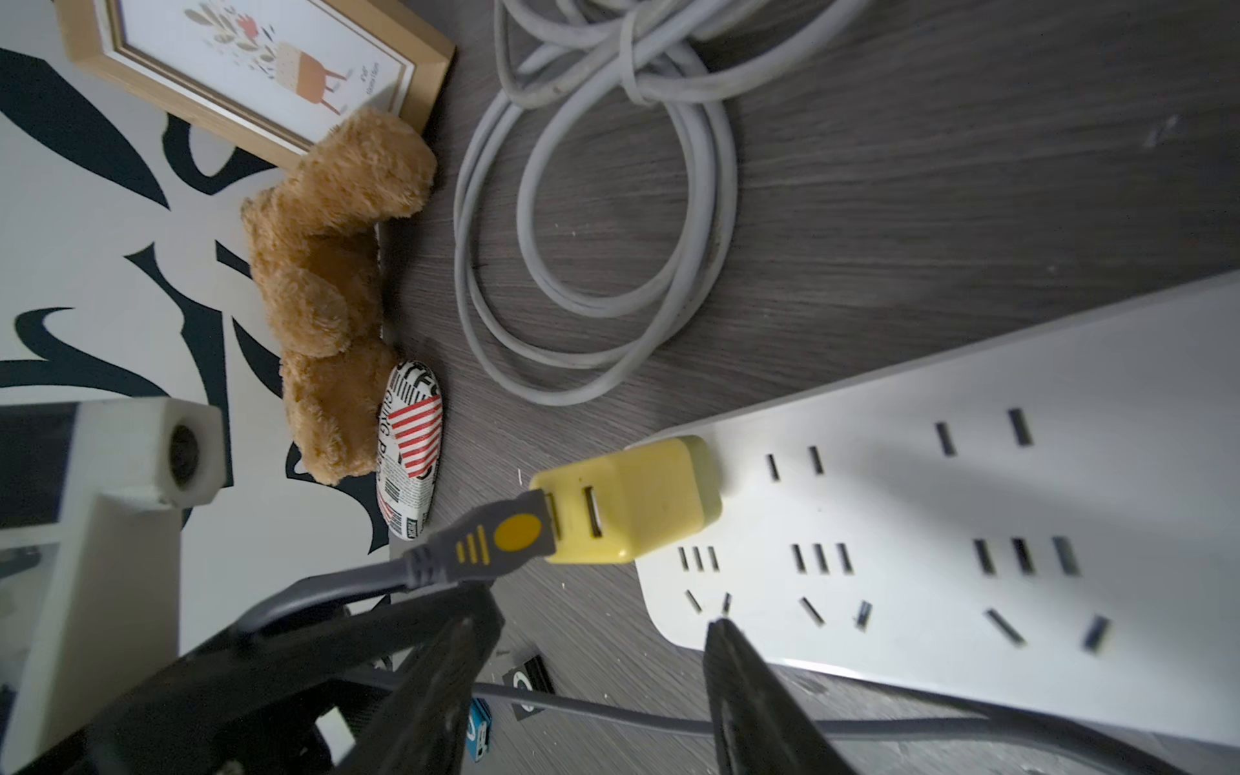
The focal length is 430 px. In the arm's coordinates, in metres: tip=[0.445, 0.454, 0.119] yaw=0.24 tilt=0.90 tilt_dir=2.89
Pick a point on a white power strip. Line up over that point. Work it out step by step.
White power strip: pixel (975, 531)
Where the gripper would land: (743, 554)
Gap right in the image ≈ 0.054 m
Gap up in the image ≈ 0.022 m
Image right, in the arm's axes = (cos(yaw), sin(yaw)) = (cos(0.24), sin(0.24)) = (0.971, 0.238)
Image up, in the arm's axes = (-sin(yaw), cos(yaw)) = (-0.238, 0.971)
Move = gap right × image right + gap up × image up = 0.054 × (0.971, 0.238) + 0.022 × (-0.238, 0.971) = (0.047, 0.034) m
New position = tip + move = (0.445, 0.454) + (0.047, 0.034) = (0.492, 0.488) m
Length of the move = √(0.047² + 0.034²) = 0.058 m
Lined up to begin with (within 0.02 m)? 0.058 ≥ 0.02, so no
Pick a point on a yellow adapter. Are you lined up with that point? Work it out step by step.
Yellow adapter: pixel (635, 498)
Where the gripper would land: (743, 554)
Gap right in the image ≈ -0.011 m
Gap up in the image ≈ 0.021 m
Image right, in the arm's axes = (cos(yaw), sin(yaw)) = (cos(0.24), sin(0.24)) = (0.971, 0.238)
Image up, in the arm's axes = (-sin(yaw), cos(yaw)) = (-0.238, 0.971)
Move = gap right × image right + gap up × image up = -0.011 × (0.971, 0.238) + 0.021 × (-0.238, 0.971) = (-0.016, 0.018) m
New position = tip + move = (0.445, 0.454) + (-0.016, 0.018) = (0.429, 0.472) m
Length of the move = √((-0.016)² + 0.018²) = 0.024 m
Lined up (within 0.02 m)? 0.024 ≥ 0.02, so no
